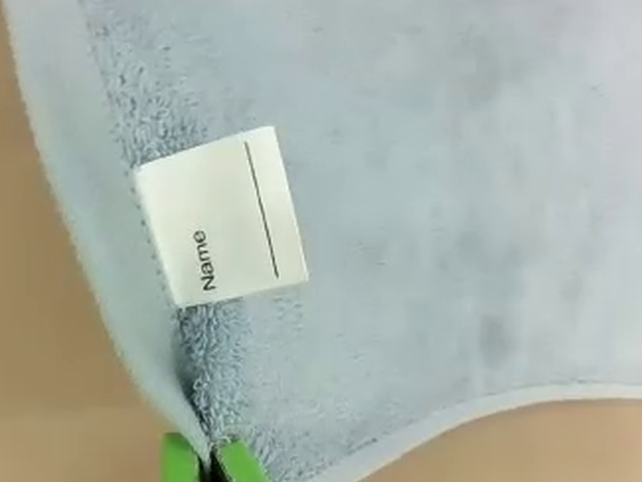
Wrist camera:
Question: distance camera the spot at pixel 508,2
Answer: Approx. 245 millimetres.

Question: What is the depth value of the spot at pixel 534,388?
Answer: Approx. 288 millimetres.

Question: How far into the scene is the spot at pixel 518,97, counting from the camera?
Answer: Approx. 250 millimetres.

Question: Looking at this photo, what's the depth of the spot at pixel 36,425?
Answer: Approx. 243 millimetres.

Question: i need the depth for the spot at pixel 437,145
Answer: Approx. 239 millimetres.

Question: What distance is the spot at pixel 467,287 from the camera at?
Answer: Approx. 253 millimetres.

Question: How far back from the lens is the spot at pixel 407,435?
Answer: Approx. 257 millimetres.

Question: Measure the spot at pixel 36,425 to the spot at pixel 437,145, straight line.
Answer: Approx. 175 millimetres.

